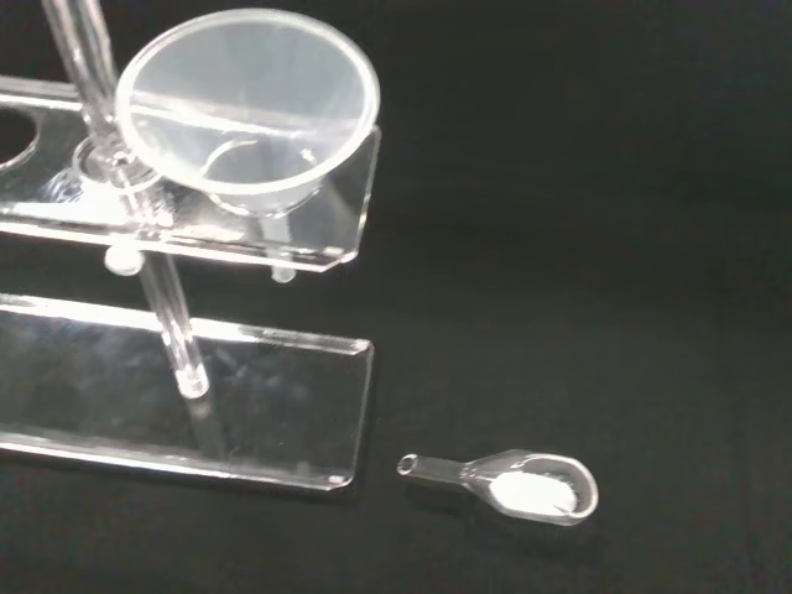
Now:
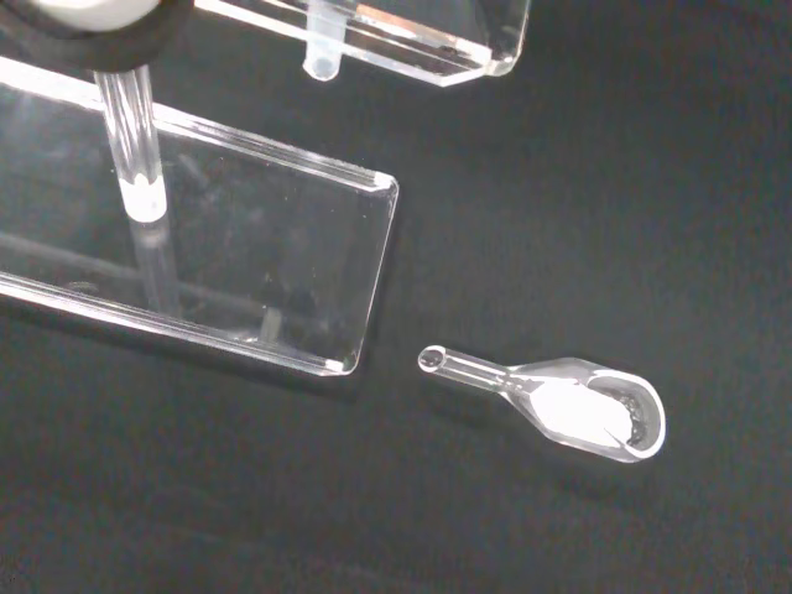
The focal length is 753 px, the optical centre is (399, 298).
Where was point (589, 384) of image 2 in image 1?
[529, 468]
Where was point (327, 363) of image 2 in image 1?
[330, 479]
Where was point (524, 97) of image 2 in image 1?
[461, 270]
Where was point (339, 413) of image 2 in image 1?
[344, 516]
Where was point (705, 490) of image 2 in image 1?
[642, 542]
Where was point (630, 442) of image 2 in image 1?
[573, 510]
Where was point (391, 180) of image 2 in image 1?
[368, 343]
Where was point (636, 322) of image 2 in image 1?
[568, 419]
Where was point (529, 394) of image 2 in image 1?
[486, 482]
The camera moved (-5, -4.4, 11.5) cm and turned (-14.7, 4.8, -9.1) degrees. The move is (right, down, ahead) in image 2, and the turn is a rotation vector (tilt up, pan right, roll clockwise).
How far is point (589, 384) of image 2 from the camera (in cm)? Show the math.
Match in image 1: (529, 468)
Lens distortion: small
With the camera's turn undone = (529, 468) rotated by (14.7, -4.8, 9.1) degrees = (450, 285)
Parallax in x = 450 - 589 = -139 px
Pixels from centre = 450 - 399 = 51 px
Depth = (focal length × move right - pixels from centre × move ahead) / parallax = (753 × (-5) - 51 × 11.5) / (-139) = (-3765 - 586.5) / (-139) = -4351.5 / (-139) = 31.3 cm
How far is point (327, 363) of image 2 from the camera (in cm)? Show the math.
Match in image 1: (330, 479)
Lens distortion: small
With the camera's turn undone = (330, 479) rotated by (14.7, -4.8, 9.1) degrees = (256, 266)
Parallax in y = 266 - 363 = -97 px
Pixels from centre = 266 - 298 = -32 px
Depth = (focal length × move down - pixels from centre × move ahead) / parallax = (753 × (-4.4) - (-32) × 11.5) / (-97) = (-3313.2 - (-368)) / (-97) = -2945.2 / (-97) = 30.4 cm
